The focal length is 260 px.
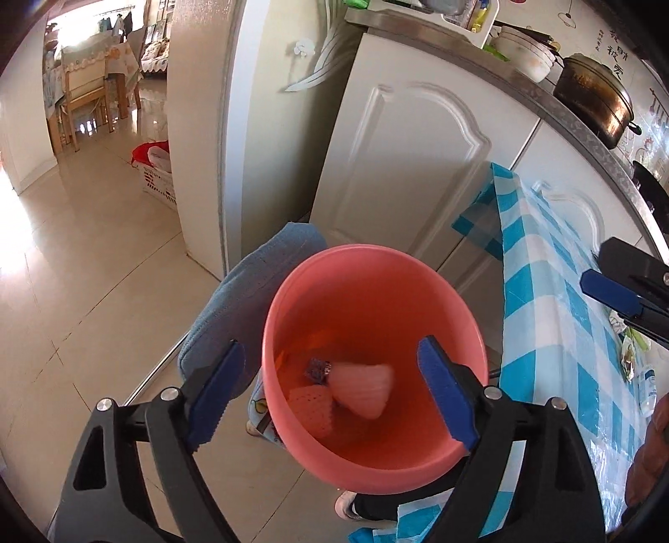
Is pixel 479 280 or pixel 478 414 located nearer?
pixel 478 414

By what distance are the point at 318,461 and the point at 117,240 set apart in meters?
1.065

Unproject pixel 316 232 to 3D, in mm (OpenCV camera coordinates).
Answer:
(-18, -51, 325)

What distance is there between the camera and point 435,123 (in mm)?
434

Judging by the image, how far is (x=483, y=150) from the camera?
415 millimetres

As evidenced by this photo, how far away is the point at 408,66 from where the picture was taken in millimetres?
376

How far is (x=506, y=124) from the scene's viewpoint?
353 mm

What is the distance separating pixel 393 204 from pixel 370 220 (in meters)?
0.088

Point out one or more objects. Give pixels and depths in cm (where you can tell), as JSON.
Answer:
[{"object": "white bubble wrap", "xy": [364, 390]}, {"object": "pink bucket", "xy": [326, 271], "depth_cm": 24.9}]

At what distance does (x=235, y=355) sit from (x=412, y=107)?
1.802 feet

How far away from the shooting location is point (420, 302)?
0.275m

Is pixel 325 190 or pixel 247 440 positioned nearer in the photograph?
pixel 247 440

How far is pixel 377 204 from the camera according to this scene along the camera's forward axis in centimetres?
63.1

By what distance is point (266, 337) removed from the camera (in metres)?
0.167

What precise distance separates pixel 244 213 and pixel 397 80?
0.476 meters

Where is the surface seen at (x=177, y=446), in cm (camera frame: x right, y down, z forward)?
(-4.0, 4.5, 4.6)

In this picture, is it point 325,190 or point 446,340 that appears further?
point 325,190

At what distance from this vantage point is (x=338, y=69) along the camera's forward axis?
0.509 m
